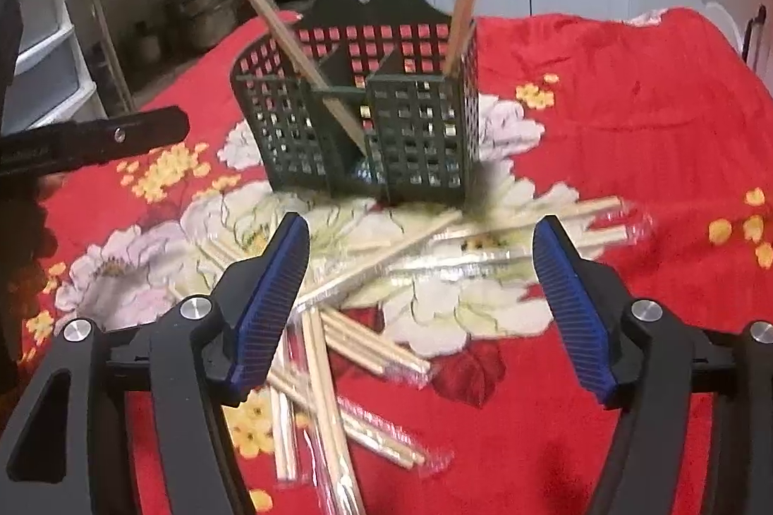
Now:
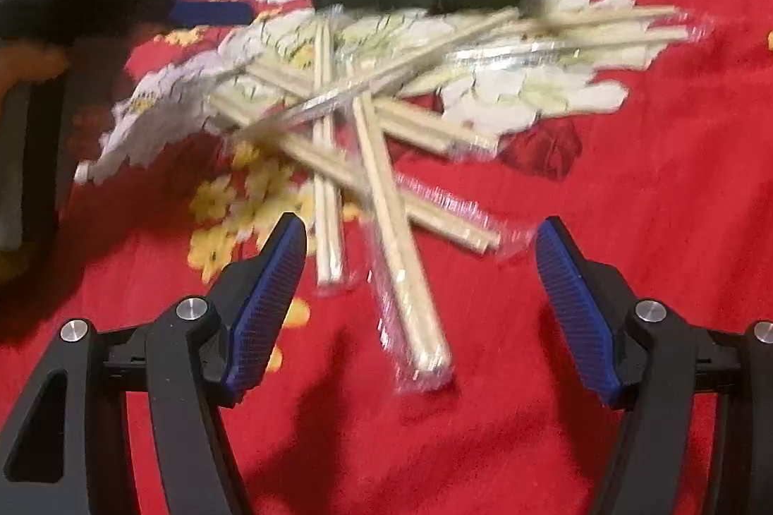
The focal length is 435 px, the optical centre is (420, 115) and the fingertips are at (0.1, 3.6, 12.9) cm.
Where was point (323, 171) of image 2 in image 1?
[277, 385]
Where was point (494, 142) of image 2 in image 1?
[426, 365]
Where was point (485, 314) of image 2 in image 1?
out of view
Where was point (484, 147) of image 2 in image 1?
[417, 370]
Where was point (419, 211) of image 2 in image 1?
[355, 430]
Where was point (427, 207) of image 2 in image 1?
[362, 427]
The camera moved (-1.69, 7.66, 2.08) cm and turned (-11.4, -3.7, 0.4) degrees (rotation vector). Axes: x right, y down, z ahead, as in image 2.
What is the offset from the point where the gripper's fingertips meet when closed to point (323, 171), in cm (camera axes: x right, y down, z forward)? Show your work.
In image 1: (277, 385)
Lens distortion: too large to triangulate
Depth ≈ 19.4 cm
Right of the camera ≈ -4.5 cm
Down from the camera ≈ 2.5 cm
From the fingertips = (right, down, depth) - fingertips = (-4.5, 2.5, 19.4) - (0.1, 3.6, 12.9) = (-4.6, -1.1, 6.5) cm
Would the fingertips close on that exact spot? no
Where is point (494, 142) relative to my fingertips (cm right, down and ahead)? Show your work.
In image 1: (426, 365)
Lens distortion: too large to triangulate
Depth ≈ 20.0 cm
Right of the camera = (x - centre x) · depth / focal length = (494 - 420) · 20.0 / 435 = 3.4 cm
Down from the camera = (y - centre y) · depth / focal length = (142 - 115) · 20.0 / 435 = 1.2 cm
From the fingertips = (right, down, depth) - fingertips = (3.4, 1.2, 20.0) - (0.1, 3.6, 12.9) = (3.3, -2.4, 7.1) cm
Would the fingertips close on that exact spot? no
